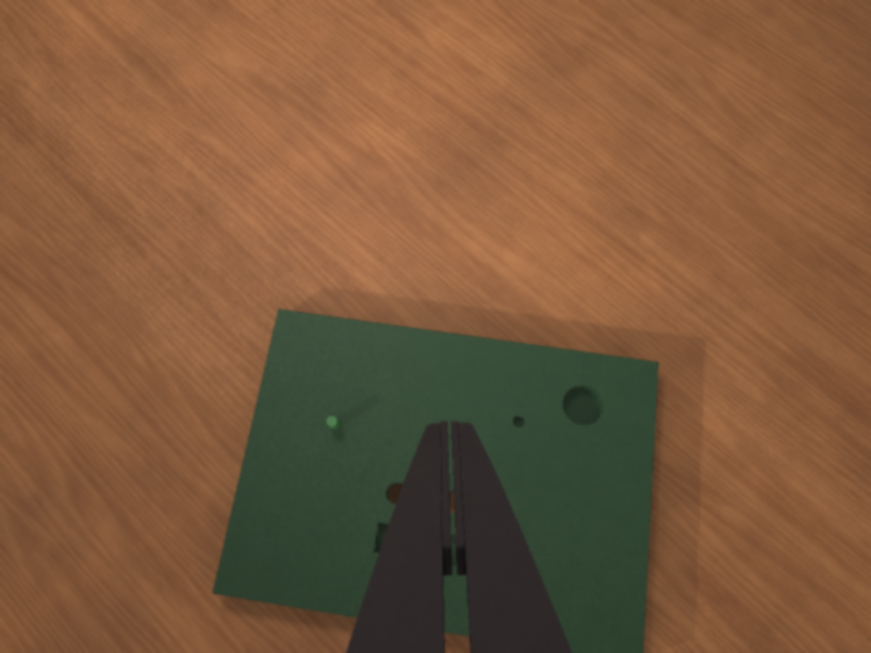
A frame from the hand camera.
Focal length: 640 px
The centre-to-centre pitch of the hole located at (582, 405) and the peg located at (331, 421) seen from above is 0.122 metres.
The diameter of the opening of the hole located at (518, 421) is 0.006 metres.
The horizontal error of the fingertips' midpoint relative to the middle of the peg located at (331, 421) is 0.061 metres.
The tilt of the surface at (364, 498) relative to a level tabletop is 0 deg.
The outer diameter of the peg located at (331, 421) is 0.005 metres.
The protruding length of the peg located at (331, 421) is 0.011 metres.
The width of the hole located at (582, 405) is 0.020 metres.
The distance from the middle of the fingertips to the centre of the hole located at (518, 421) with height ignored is 0.044 metres.
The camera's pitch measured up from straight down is 17 deg.
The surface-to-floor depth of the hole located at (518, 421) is 0.004 metres.
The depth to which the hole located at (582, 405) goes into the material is 0.007 metres.
